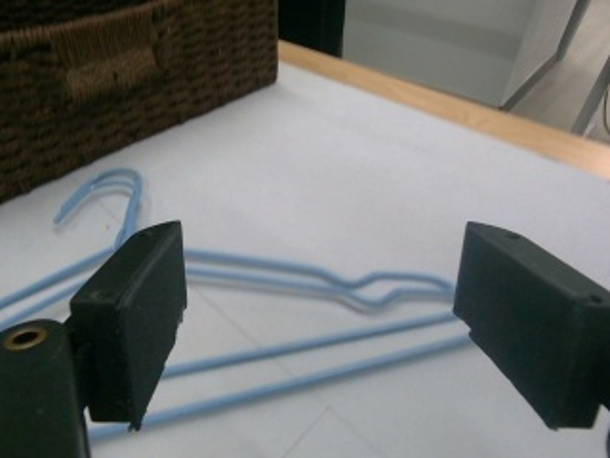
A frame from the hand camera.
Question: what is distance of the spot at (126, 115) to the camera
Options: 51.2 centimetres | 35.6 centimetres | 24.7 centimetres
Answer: 35.6 centimetres

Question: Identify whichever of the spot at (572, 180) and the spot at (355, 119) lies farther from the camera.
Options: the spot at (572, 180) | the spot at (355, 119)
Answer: the spot at (355, 119)

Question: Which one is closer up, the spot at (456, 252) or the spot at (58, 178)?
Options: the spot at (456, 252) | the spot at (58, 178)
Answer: the spot at (456, 252)

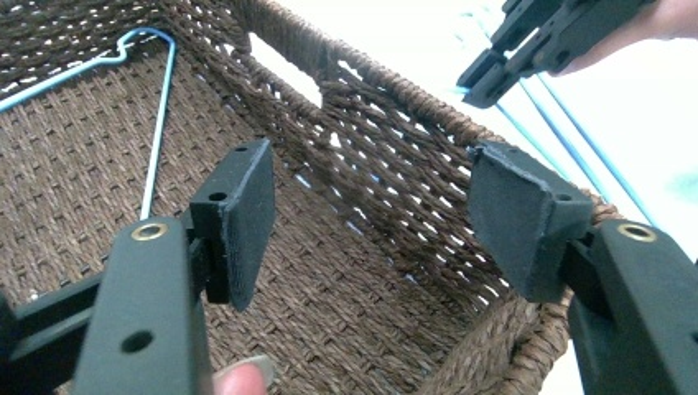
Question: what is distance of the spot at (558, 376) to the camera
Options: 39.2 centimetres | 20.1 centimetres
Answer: 20.1 centimetres

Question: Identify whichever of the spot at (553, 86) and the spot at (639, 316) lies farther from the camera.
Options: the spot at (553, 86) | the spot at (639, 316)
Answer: the spot at (553, 86)

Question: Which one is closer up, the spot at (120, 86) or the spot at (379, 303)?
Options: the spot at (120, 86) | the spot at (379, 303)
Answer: the spot at (379, 303)

